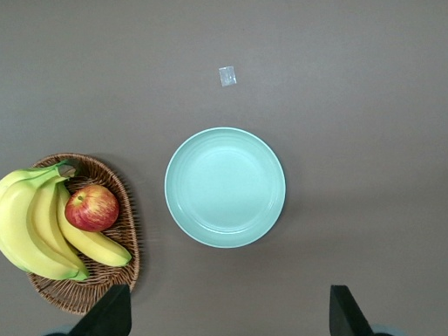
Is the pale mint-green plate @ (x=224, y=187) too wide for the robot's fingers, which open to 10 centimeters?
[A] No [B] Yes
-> [B]
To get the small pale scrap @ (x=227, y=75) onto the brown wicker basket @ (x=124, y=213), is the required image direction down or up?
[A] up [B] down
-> [B]
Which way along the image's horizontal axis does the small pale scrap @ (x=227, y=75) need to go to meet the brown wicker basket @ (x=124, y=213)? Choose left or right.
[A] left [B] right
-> [A]
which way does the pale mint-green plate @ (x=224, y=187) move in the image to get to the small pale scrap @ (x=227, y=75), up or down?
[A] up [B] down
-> [A]
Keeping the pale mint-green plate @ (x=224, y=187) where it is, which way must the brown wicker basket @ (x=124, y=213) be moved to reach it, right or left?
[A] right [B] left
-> [A]
